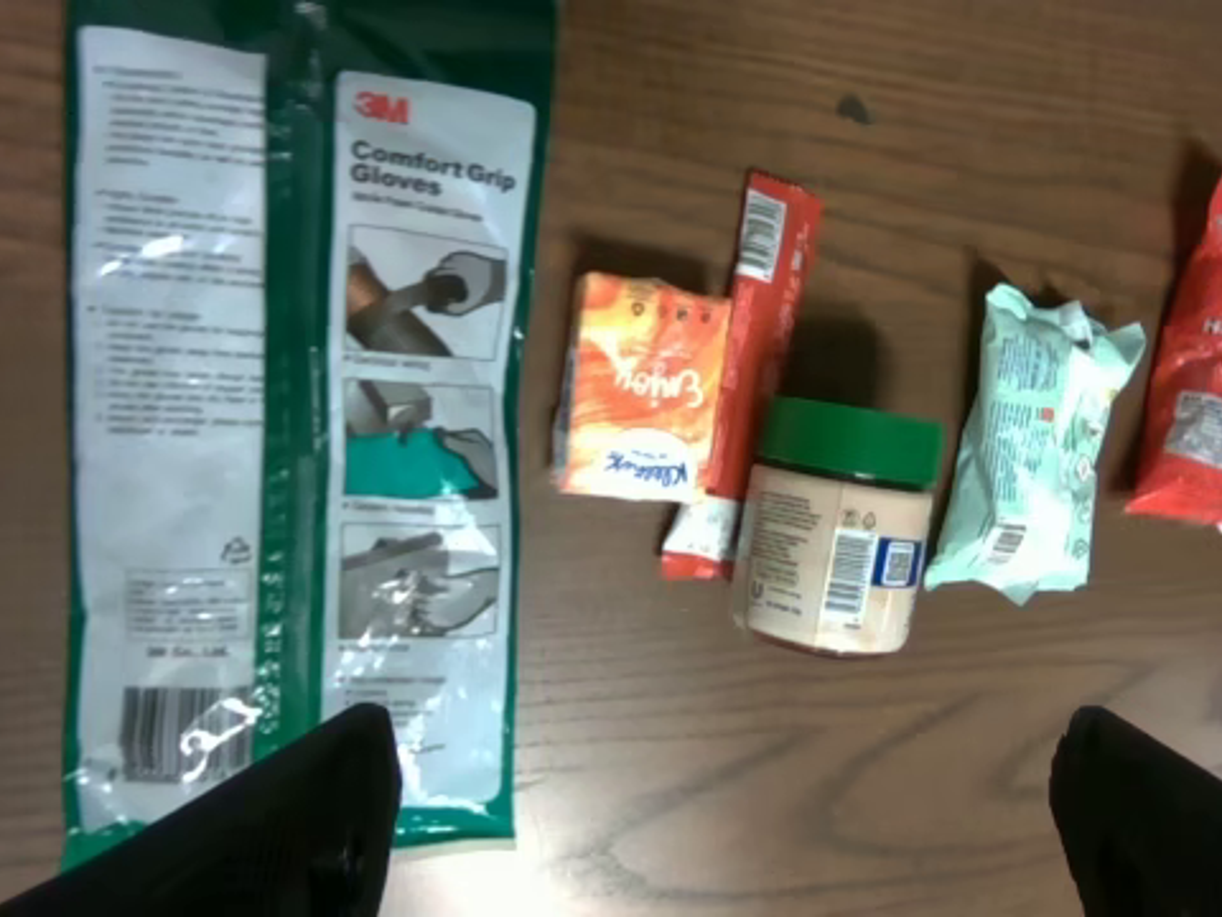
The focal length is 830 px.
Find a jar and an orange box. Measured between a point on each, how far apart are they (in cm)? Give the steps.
Jar: pixel (846, 469), depth ≈ 27.3 cm
Orange box: pixel (653, 329), depth ≈ 28.1 cm
Gap across the image ≈ 8.0 cm
Depth gap = 28.1 - 27.3 = 0.8 cm
Distance = √(gap across the image² + depth gap²) = √(8.0² + 0.8²) = 8.0 cm
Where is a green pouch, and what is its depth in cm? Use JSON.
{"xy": [309, 136], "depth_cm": 25.0}
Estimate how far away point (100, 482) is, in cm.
24.6
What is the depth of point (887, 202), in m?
0.337
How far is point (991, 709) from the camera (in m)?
0.384
